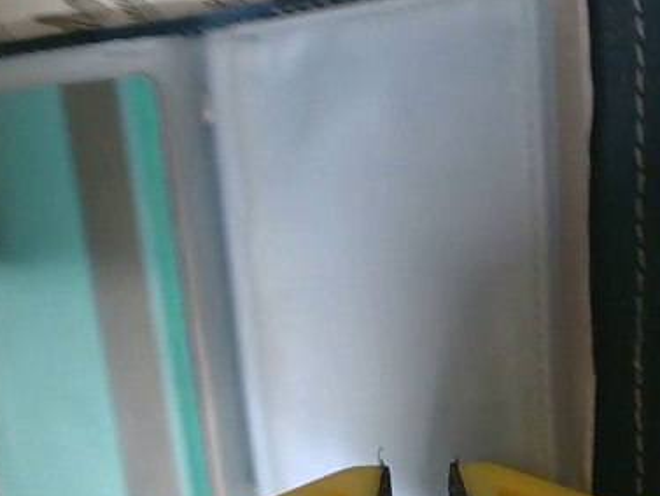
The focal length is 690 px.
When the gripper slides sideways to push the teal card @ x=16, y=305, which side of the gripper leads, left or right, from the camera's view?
Left.
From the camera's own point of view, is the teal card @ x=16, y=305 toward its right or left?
Left.
